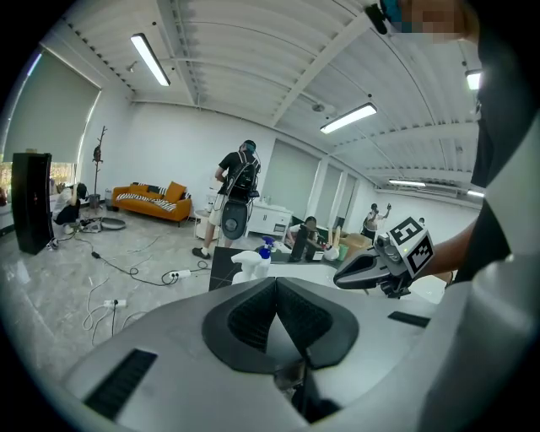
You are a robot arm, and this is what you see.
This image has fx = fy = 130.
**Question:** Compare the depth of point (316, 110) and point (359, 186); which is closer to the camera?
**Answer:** point (316, 110)

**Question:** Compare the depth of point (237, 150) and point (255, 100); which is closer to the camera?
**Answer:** point (255, 100)

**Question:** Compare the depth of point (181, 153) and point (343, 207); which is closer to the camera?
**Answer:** point (181, 153)

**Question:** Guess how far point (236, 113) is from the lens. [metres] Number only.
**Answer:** 2.51

